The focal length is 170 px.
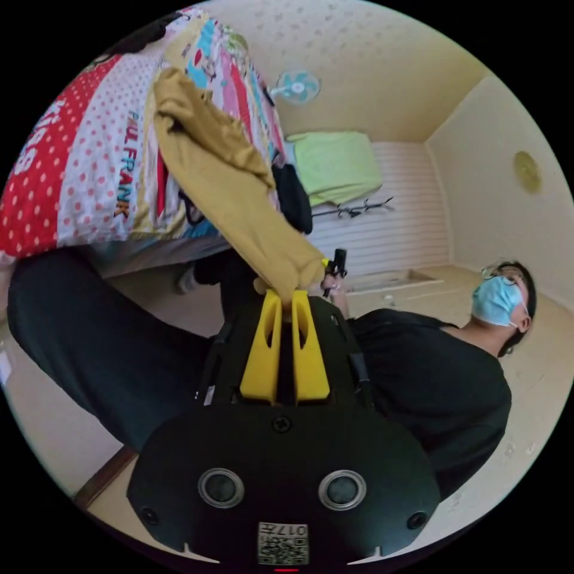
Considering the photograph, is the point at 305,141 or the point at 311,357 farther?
the point at 305,141

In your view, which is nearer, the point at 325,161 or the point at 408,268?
the point at 325,161

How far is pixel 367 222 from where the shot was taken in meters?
2.18

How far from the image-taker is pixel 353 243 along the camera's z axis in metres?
2.33

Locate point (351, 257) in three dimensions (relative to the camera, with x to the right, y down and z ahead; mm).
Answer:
(911, -516, 2393)

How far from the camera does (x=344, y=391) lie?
6.1 cm

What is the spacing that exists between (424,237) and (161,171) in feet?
10.14

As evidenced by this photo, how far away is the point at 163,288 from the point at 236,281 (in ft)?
1.61

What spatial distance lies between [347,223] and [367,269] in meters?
0.76

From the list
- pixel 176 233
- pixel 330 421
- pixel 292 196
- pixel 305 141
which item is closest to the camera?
pixel 330 421

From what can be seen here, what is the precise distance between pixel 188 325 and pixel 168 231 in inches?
31.16

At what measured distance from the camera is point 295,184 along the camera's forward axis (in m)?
0.78

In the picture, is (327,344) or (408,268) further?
(408,268)

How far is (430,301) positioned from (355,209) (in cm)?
154.1

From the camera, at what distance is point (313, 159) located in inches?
67.74

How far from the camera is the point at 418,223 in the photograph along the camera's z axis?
2.04 m

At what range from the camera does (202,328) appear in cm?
95.7

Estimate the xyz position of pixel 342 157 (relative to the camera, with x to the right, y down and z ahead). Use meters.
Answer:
(0.674, -1.715, 1.693)

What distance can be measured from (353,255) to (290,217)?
6.057ft

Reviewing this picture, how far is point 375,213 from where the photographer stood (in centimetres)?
210.7

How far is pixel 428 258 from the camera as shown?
220.6 cm

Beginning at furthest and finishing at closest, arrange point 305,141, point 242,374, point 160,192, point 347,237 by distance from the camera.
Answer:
point 347,237, point 305,141, point 160,192, point 242,374

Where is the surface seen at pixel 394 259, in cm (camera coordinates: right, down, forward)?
(163.1, -50.2, 231.2)
